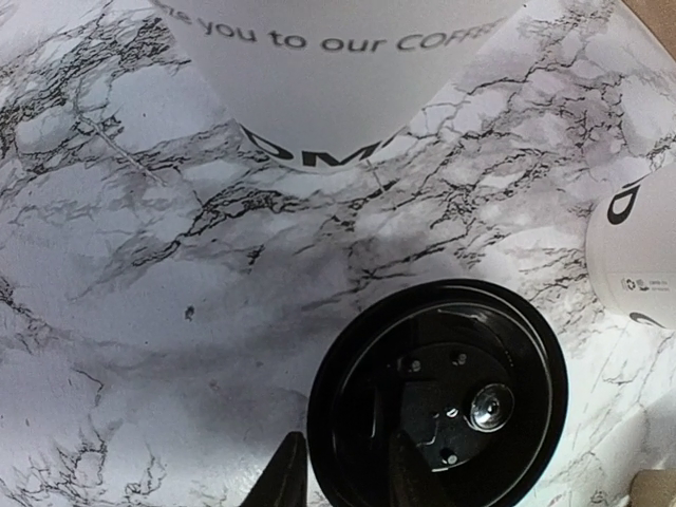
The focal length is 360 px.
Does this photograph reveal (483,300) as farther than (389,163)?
No

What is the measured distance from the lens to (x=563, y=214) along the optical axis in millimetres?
138

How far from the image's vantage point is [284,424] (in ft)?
0.396

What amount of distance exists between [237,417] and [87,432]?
0.232ft

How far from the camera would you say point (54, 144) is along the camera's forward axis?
0.117 m

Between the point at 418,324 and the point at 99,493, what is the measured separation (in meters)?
0.156

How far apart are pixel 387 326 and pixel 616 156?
154mm

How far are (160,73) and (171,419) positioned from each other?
5.56 inches

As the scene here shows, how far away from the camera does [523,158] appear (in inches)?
5.40

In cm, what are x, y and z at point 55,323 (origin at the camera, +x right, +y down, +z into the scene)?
(-12.0, 2.6, 11.3)

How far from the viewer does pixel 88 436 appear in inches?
4.38

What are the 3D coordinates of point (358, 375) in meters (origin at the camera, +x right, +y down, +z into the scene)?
(0.004, 0.035, 0.106)

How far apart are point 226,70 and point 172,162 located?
83 mm

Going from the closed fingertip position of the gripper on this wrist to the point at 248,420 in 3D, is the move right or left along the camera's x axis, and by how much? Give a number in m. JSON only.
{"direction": "left", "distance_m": 0.036}

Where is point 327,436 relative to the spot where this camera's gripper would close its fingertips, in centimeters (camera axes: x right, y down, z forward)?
(-0.6, 0.2, 0.9)

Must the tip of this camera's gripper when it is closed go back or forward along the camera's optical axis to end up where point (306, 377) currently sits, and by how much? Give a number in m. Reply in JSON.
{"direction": "forward", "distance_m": 0.030}

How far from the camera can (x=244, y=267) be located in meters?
0.123

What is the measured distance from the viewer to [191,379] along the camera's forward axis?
11.8 centimetres

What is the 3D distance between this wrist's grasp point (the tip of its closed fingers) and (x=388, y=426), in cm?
1.8

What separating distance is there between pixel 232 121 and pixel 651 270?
6.53 inches

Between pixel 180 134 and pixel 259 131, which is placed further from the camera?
pixel 180 134

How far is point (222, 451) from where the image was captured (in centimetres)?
11.7

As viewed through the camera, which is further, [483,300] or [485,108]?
[485,108]

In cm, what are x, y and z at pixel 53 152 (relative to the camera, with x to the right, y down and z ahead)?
(-12.9, -4.8, 11.7)

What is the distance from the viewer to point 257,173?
0.412ft
